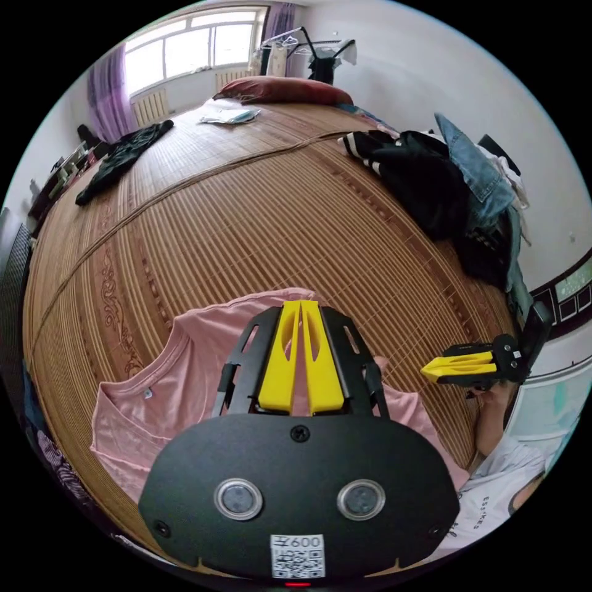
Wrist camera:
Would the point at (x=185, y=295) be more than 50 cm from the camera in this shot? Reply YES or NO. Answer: NO
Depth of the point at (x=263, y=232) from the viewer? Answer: In this image, the depth of the point at (x=263, y=232) is roughly 31.9 cm.
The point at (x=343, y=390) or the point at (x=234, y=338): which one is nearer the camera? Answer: The point at (x=343, y=390) and the point at (x=234, y=338) differ in depth, and the closer of them is the point at (x=343, y=390).
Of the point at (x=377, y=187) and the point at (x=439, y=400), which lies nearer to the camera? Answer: Of the point at (x=377, y=187) and the point at (x=439, y=400), the lower depth value goes to the point at (x=439, y=400).
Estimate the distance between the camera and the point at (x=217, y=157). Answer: From where the picture was taken, the point at (x=217, y=157) is about 36.7 cm away.
